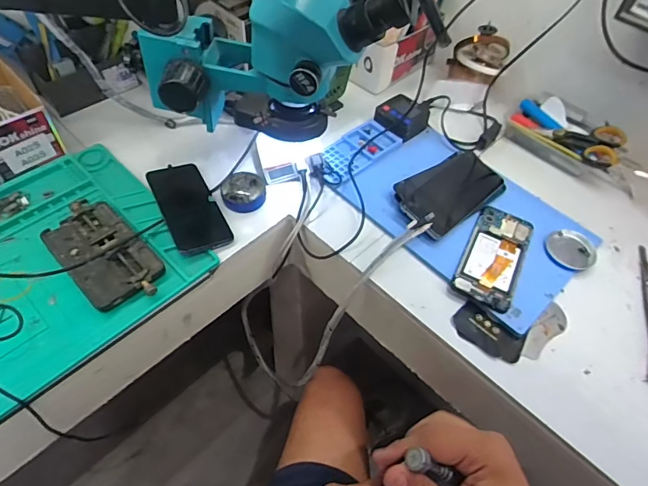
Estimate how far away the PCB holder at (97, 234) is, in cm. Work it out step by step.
Opposite edges: (73, 202), (151, 295)
Real size across the line of sight: about 15.0 cm
Size in the image = sqrt((151 - 73)^2 + (295 - 202)^2) = 121 px
Focal length: about 440 px
Depth = focal length * real size / size in the image = 440 * 15.0 / 121 = 54.5 cm
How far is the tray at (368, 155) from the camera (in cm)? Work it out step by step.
Opposite edges: (333, 171), (391, 132)
Real size across the line of sight: about 10.9 cm
Size in the image = sqrt((391 - 333)^2 + (171 - 132)^2) = 70 px
Depth = focal length * real size / size in the image = 440 * 10.9 / 70 = 68.5 cm
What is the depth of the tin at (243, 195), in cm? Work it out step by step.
Opposite edges: (220, 192), (266, 192)
Real size across the line of sight: about 6.6 cm
Size in the image = 266 - 220 = 46 px
Depth = focal length * real size / size in the image = 440 * 6.6 / 46 = 63.1 cm
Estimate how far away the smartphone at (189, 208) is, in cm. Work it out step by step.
Opposite edges: (169, 166), (207, 250)
Real size across the line of sight: about 12.6 cm
Size in the image = sqrt((207 - 169)^2 + (250 - 166)^2) = 92 px
Depth = focal length * real size / size in the image = 440 * 12.6 / 92 = 60.3 cm
